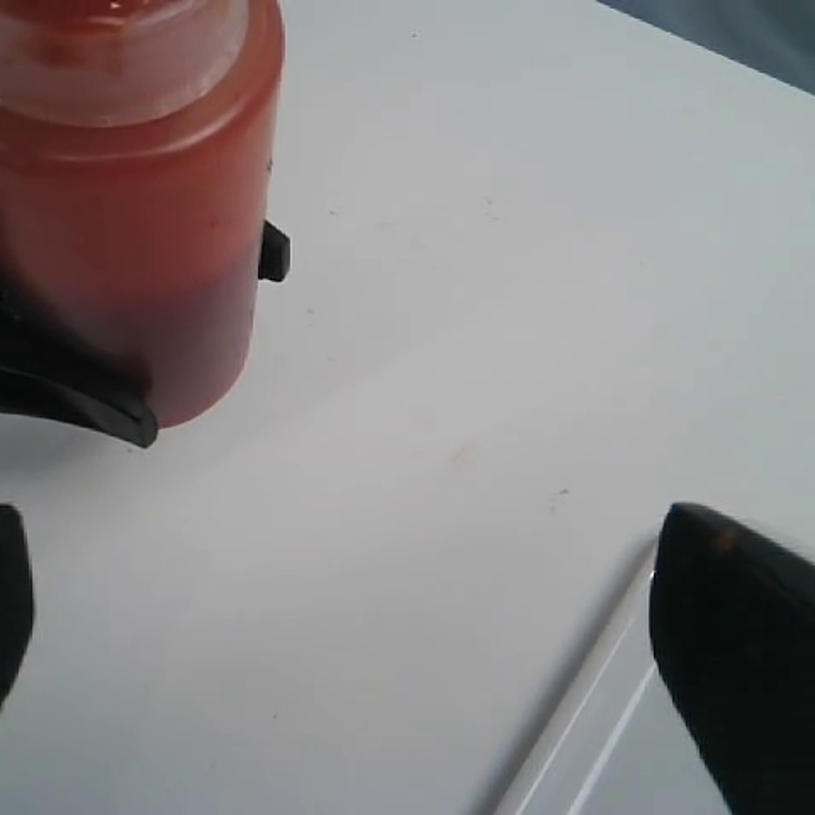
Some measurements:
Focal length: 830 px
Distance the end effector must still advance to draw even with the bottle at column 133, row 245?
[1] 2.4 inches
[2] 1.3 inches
[1]
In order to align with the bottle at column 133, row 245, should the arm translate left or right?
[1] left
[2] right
[1]
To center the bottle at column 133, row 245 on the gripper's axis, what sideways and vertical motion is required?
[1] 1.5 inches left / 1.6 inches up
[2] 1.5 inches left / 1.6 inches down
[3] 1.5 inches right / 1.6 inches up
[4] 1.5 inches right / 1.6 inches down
[1]
